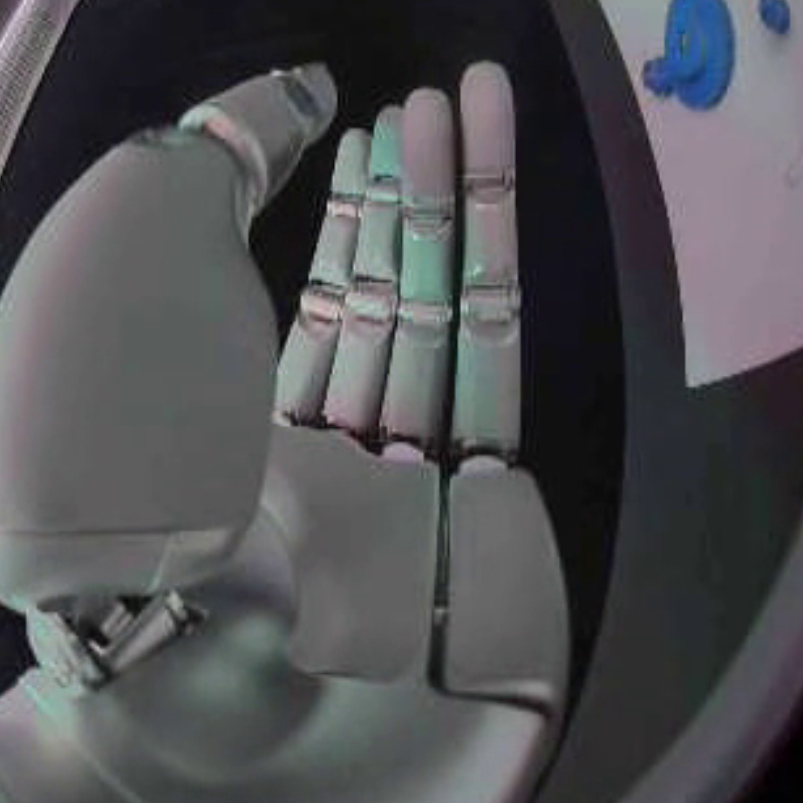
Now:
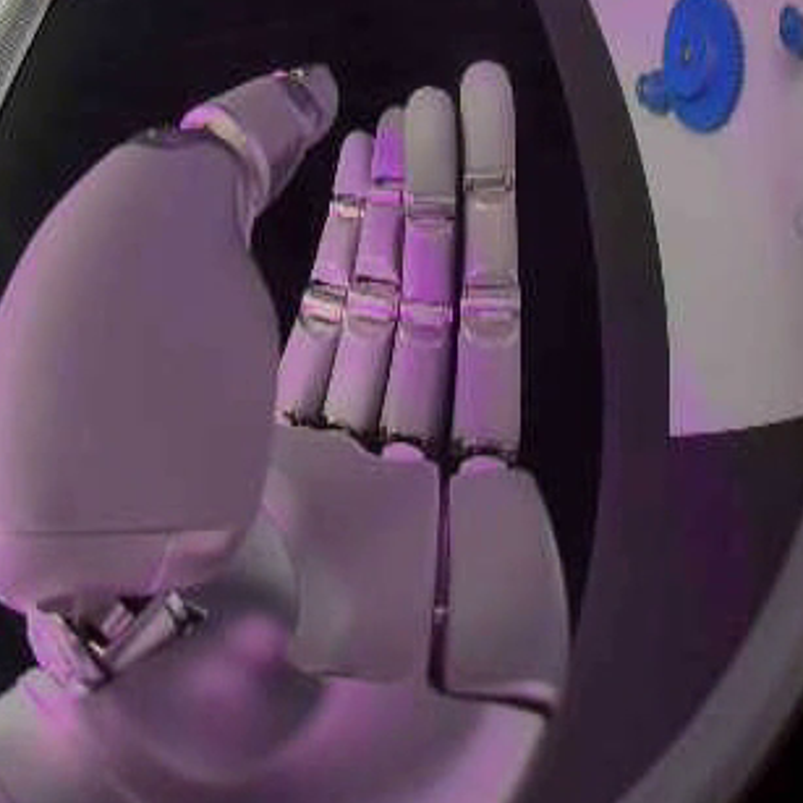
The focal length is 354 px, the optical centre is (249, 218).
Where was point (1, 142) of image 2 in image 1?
[23, 153]
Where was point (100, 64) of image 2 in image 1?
[121, 75]
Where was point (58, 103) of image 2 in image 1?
[81, 114]
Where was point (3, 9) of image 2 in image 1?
[23, 24]
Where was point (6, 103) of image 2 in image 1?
[27, 115]
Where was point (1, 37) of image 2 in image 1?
[21, 52]
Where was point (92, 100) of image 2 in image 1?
[115, 110]
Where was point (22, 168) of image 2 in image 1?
[45, 178]
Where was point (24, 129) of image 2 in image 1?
[47, 140]
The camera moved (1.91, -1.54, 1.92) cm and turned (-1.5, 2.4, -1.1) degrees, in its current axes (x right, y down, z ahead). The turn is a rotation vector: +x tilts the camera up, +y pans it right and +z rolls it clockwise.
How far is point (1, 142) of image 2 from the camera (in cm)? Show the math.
In image 1: (23, 153)
Lens distortion: too large to triangulate
Estimated depth ≈ 105.8 cm
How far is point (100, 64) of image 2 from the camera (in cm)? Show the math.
In image 1: (121, 75)
Lens distortion: too large to triangulate
Estimated depth ≈ 96.5 cm
